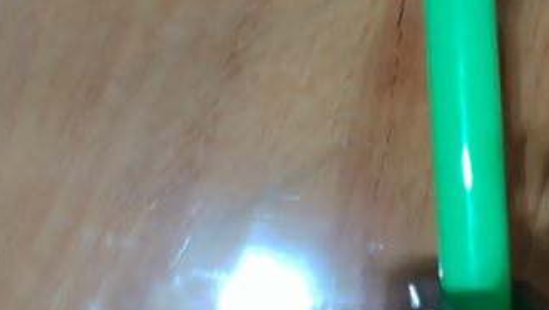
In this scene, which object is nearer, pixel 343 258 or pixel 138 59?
pixel 343 258

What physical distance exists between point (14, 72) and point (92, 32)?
1.47 inches

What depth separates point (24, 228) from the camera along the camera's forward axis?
32.8 cm

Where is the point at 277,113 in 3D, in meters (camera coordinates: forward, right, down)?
(0.318, 0.001, -0.018)

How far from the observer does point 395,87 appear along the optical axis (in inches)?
12.28

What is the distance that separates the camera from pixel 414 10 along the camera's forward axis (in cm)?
31.5

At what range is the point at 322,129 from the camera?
314 millimetres

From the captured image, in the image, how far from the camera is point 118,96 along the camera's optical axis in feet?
1.080

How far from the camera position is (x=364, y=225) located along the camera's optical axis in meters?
0.307

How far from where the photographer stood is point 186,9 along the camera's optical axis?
330mm

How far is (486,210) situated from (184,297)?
0.173m

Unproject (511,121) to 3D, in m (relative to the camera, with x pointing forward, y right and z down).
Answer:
(0.303, 0.097, -0.014)

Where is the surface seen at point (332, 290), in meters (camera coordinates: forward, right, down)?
(0.305, 0.023, 0.055)

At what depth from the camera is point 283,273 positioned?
0.309 m

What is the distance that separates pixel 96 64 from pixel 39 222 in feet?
0.229

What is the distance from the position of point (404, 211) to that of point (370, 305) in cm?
4.0

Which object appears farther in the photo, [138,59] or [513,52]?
[138,59]

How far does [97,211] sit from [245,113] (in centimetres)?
7.3

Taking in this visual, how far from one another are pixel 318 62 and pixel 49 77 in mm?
115

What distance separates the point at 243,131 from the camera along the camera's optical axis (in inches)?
12.56
